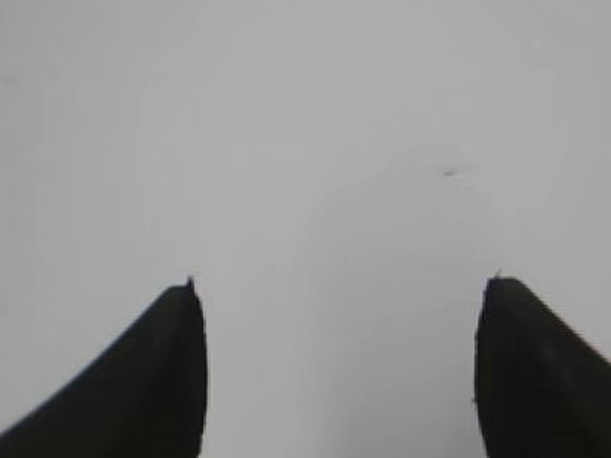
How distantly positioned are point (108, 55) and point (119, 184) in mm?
92

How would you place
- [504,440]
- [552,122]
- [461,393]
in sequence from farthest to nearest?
[552,122], [461,393], [504,440]

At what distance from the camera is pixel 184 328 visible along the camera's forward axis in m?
0.106

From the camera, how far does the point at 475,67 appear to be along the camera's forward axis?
406 mm

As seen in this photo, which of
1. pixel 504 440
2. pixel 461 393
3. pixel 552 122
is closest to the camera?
pixel 504 440

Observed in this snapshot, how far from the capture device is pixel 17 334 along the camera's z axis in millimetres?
348

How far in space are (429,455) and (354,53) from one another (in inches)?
8.83

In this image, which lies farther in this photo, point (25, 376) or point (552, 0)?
point (552, 0)

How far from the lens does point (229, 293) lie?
13.65 inches

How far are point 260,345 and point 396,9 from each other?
0.722 feet

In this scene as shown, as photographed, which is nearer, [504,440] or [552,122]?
[504,440]

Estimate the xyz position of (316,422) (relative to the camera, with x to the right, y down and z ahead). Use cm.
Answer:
(0.5, 8.0, 31.4)

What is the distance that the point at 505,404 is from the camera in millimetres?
105

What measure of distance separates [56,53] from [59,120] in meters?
0.051

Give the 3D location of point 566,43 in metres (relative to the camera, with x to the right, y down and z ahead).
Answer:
(0.148, -0.105, 0.411)

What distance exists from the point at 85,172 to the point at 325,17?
0.163m

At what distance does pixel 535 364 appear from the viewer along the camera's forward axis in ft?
0.301

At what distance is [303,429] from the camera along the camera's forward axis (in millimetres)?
313

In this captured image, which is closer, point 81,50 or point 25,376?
point 25,376

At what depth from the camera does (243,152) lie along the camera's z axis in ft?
1.275

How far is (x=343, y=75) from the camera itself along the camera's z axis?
1.348 ft

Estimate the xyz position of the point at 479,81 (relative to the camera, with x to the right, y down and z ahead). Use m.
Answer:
(0.096, -0.081, 0.401)

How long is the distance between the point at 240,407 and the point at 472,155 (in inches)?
6.64
